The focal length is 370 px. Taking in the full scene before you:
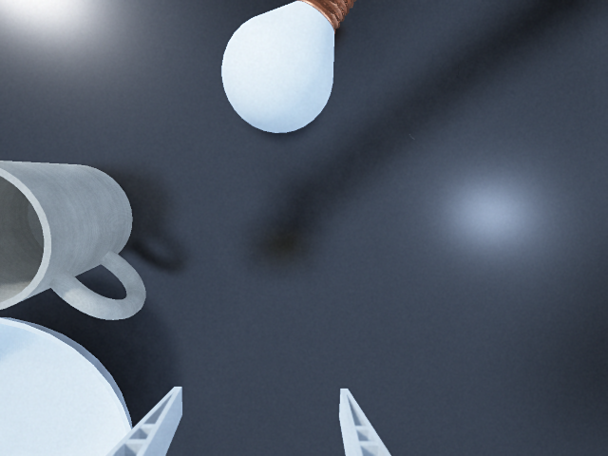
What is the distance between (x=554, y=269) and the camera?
9.73 inches

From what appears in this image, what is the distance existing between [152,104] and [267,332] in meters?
0.163

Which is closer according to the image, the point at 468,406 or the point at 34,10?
the point at 34,10

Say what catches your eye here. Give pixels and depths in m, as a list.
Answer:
- bowl (55, 395): 0.244 m
- bulb (283, 64): 0.168 m
- mug (72, 236): 0.170 m

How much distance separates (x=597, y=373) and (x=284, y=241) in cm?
24.0

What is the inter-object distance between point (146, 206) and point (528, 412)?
0.300 m

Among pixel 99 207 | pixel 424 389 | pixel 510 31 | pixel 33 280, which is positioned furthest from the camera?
pixel 424 389

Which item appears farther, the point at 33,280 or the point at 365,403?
the point at 365,403

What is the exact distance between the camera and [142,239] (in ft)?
0.772

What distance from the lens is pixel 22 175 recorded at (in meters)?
0.156

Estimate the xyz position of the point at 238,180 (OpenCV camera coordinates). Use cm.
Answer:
(-4.1, -3.0, 23.2)

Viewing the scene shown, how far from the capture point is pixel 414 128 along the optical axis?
23.1cm

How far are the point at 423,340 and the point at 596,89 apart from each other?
19.5 cm

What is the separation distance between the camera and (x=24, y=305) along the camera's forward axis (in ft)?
0.784

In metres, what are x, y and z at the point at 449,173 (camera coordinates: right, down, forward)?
(0.094, -0.035, 0.236)

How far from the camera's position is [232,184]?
0.232m

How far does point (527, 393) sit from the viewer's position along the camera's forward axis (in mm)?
260

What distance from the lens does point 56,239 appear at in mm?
158
